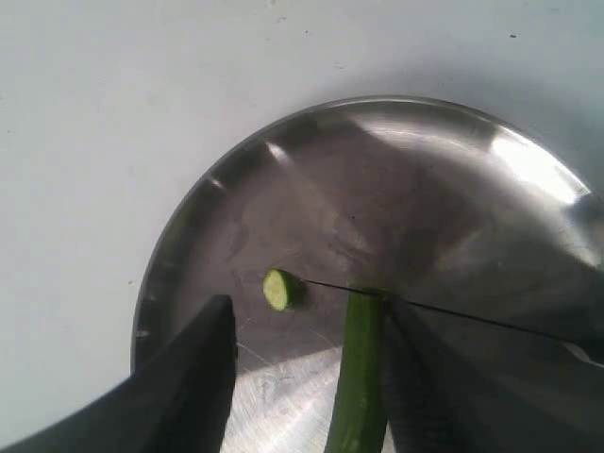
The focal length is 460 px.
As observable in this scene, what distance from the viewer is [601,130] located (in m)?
0.249

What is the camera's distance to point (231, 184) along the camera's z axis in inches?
10.90

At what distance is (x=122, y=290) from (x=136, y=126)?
111 mm

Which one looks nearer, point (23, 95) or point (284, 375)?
point (284, 375)

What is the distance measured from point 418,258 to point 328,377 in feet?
0.257

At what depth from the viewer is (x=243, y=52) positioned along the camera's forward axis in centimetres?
31.5

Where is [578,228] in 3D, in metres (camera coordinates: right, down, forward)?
(0.139, 0.012, 0.234)

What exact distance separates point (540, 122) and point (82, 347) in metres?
0.300

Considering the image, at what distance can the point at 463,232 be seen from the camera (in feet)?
0.806

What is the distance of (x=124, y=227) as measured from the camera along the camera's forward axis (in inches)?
11.92

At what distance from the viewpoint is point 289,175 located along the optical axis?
273 millimetres

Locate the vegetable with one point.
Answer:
(360,377)

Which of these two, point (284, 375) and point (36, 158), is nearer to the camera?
point (284, 375)

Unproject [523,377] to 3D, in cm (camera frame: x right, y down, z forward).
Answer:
(10.7, 8.2, 22.4)

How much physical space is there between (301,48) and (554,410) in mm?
246

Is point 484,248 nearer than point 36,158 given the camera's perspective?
Yes

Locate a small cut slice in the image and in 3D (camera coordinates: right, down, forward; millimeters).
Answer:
(278, 289), at (-11, 44, 246)

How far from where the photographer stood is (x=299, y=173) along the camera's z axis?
0.272 meters

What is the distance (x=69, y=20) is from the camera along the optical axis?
36.2 centimetres
